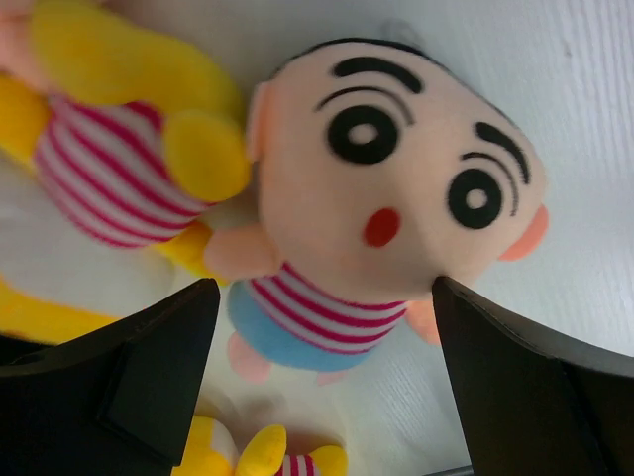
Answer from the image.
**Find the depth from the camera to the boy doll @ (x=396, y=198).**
roughly 0.126 m

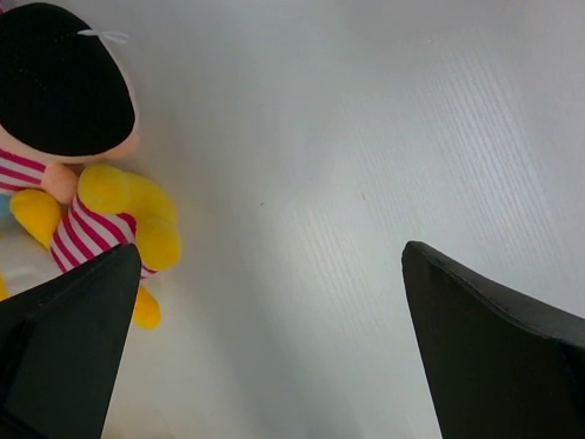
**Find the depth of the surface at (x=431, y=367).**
roughly 0.126 m

